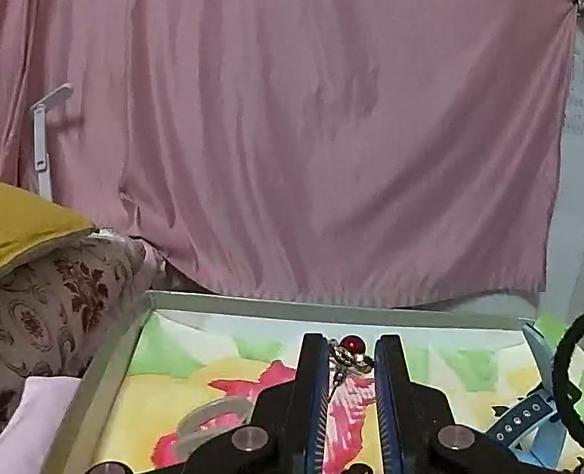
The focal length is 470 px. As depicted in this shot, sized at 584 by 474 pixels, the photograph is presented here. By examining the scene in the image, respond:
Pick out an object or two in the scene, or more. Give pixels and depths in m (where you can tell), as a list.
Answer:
- tray [97,387]: 0.241 m
- red-beaded ring [354,347]

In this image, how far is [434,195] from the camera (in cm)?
129.2

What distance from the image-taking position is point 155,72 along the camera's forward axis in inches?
47.11

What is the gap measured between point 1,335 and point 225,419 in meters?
0.478

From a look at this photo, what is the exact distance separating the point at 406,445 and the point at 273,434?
25 millimetres

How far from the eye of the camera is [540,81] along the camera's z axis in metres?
1.197

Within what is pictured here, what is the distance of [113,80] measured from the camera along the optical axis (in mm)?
1208

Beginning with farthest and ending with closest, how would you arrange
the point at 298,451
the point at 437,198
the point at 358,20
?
the point at 437,198
the point at 358,20
the point at 298,451

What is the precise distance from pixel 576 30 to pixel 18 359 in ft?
5.356

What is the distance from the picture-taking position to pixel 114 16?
115.2 cm

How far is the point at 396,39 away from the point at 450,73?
18.0 centimetres

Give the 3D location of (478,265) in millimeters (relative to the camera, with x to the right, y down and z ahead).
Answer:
(568, 89, 1343)

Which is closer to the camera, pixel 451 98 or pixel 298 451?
pixel 298 451

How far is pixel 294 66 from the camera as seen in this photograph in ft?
3.961

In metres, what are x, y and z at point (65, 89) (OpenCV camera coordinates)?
(-0.662, -0.414, 1.178)

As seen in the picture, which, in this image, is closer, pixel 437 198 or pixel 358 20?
pixel 358 20

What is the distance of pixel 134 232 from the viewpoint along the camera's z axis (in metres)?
1.250

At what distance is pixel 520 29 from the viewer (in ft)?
3.727
